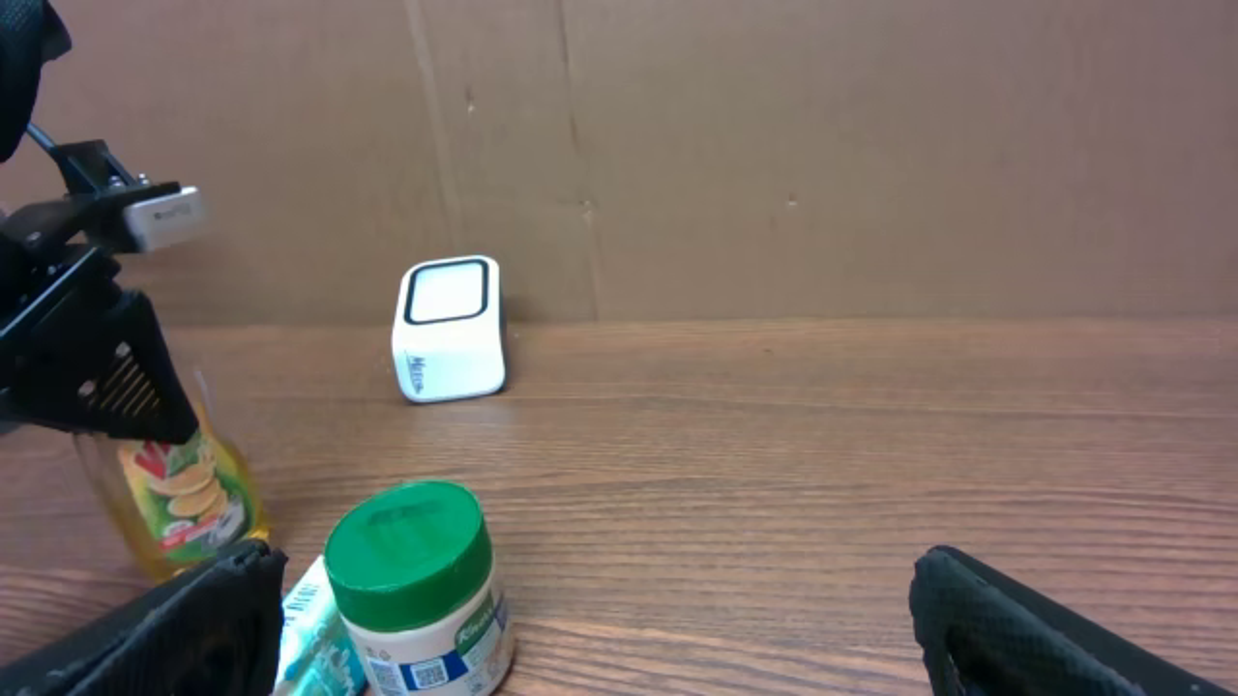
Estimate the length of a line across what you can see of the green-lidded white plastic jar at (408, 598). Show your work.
Actual size: about 6.1 cm
Endpoints: (340, 616), (494, 577)
Apparent size = sqrt((494 - 340)^2 + (616 - 577)^2) = 159 px
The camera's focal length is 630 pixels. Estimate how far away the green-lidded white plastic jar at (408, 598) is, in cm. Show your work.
Distance from the camera = focal length * actual size / apparent size = 630 * 6.1 / 159 = 24.2 cm
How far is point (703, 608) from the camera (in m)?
0.313
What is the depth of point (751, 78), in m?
0.533
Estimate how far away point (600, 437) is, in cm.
46.2
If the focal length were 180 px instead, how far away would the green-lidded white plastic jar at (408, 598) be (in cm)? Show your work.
Distance from the camera = focal length * actual size / apparent size = 180 * 6.1 / 159 = 6.9 cm
